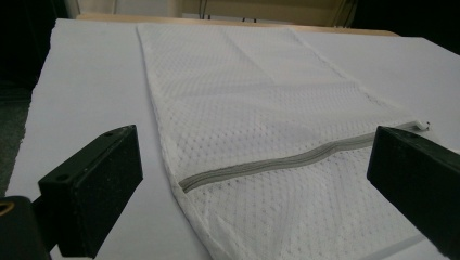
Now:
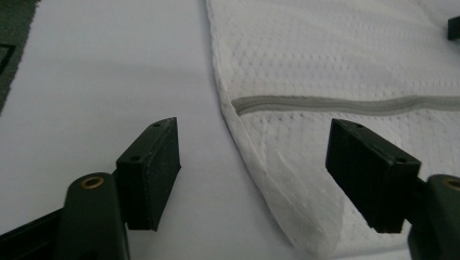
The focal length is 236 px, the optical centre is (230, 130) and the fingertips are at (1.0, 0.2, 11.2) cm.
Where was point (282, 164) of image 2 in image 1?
[221, 225]
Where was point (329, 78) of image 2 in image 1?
[258, 144]
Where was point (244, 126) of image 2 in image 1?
[190, 200]
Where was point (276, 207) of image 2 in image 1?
out of view
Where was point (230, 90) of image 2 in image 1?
[177, 174]
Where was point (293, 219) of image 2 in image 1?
out of view
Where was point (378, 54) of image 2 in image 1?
[297, 115]
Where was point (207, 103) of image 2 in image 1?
[161, 189]
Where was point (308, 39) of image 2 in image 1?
[237, 118]
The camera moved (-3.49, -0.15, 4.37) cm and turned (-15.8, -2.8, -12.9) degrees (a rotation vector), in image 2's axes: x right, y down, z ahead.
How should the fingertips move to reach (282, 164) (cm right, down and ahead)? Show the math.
Match in image 1: (221, 225)
Lens distortion: small
With the camera's turn undone = (221, 225) rotated by (15.8, 2.8, 12.9) degrees = (220, 153)
Shift in x = 220 - 282 = -62 px
Pixels from centre = 220 - 230 = -10 px
Depth = (focal length * move right - pixels from centre * move ahead) / shift = (236 * (-3.49) - (-10) * 4.37) / (-62) = (-823.64 - (-43.7)) / (-62) = -779.94 / (-62) = 12.6 cm
Right of the camera = (x - centre x) * depth / focal length = (282 - 230) * 12.6 / 236 = 2.8 cm
Down from the camera = (y - centre y) * depth / focal length = (164 - 130) * 12.6 / 236 = 1.8 cm
From the fingertips = (right, down, depth) - fingertips = (2.8, 1.8, 12.6) - (1.0, 0.2, 11.2) = (1.8, 1.6, 1.4) cm
Between the fingers? no
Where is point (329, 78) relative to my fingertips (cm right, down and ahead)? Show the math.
Match in image 1: (258, 144)
Lens distortion: small
With the camera's turn undone = (258, 144) rotated by (15.8, 2.8, 12.9) degrees = (274, 86)
Shift in x = 274 - 329 = -55 px
Pixels from centre = 274 - 230 = 44 px
Depth = (focal length * move right - pixels from centre * move ahead) / shift = (236 * (-3.49) - 44 * 4.37) / (-55) = (-823.64 - 192.28) / (-55) = -1015.92 / (-55) = 18.5 cm
Right of the camera = (x - centre x) * depth / focal length = (329 - 230) * 18.5 / 236 = 7.8 cm
Down from the camera = (y - centre y) * depth / focal length = (78 - 130) * 18.5 / 236 = -4.1 cm
From the fingertips = (right, down, depth) - fingertips = (7.8, -4.1, 18.5) - (1.0, 0.2, 11.2) = (6.8, -4.3, 7.3) cm
Between the fingers? no
